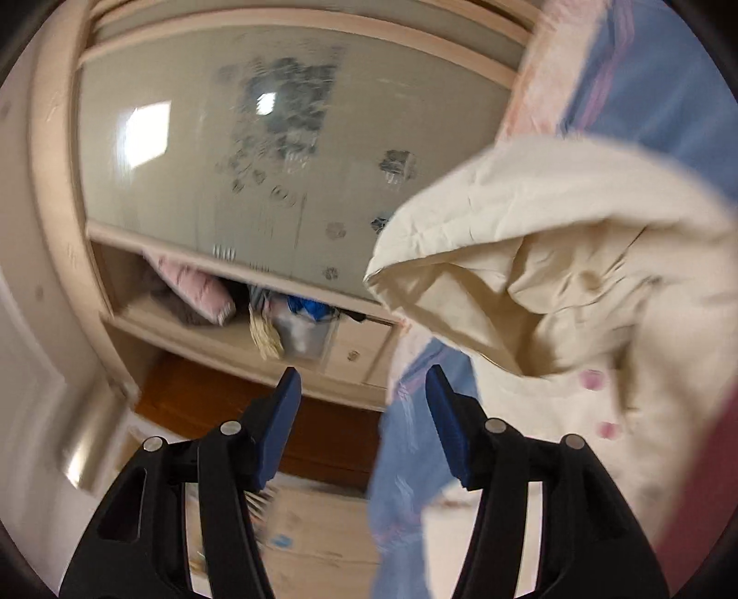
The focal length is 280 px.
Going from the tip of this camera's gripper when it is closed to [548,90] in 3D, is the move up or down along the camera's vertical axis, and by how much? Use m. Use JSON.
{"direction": "up", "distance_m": 0.362}

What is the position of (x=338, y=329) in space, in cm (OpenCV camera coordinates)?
(-10.3, 11.2, 109.5)

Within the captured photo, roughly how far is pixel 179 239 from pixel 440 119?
0.883 meters

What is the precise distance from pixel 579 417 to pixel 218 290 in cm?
112.3

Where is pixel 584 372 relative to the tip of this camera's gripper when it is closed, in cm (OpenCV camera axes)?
(15.5, 1.4, 2.4)

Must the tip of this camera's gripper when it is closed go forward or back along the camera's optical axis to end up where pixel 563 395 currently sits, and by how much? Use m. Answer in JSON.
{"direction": "forward", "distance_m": 0.035}

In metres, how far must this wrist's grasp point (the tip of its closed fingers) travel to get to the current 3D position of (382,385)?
1.259

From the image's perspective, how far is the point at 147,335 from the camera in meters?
1.141

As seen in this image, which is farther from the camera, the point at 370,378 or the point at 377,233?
the point at 370,378

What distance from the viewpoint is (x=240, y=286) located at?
1204 millimetres

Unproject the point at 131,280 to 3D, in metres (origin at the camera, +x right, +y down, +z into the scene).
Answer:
(-1.335, -0.114, 1.210)

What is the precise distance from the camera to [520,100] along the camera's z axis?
1.183ft

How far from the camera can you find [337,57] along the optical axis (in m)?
0.465

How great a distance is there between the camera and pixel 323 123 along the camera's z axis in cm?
58.0

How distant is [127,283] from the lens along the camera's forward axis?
1189 millimetres

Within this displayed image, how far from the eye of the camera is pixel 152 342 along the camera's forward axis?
3.799ft

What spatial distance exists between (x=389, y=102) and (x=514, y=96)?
28.2 cm

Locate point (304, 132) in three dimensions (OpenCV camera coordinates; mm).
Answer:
(-148, -411, 597)

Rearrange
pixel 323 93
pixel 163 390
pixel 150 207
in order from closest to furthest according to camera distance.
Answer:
pixel 323 93, pixel 150 207, pixel 163 390

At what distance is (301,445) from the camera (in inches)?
68.67

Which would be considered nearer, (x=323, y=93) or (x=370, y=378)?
(x=323, y=93)

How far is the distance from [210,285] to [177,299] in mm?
373

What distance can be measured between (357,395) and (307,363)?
0.917 ft

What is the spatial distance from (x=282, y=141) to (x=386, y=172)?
10.84 inches

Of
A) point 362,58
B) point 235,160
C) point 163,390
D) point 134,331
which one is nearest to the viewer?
point 362,58

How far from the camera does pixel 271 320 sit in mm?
1113

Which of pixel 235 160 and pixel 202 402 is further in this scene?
pixel 202 402
